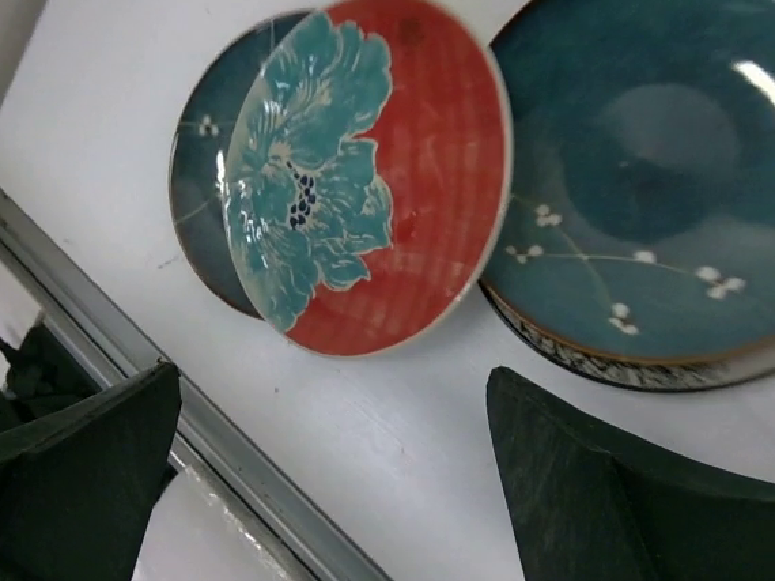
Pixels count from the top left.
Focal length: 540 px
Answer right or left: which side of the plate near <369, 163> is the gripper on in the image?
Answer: left
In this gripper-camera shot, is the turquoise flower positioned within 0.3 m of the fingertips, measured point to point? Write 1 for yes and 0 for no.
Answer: 1
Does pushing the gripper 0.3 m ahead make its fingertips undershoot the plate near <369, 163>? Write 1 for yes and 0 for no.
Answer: 0
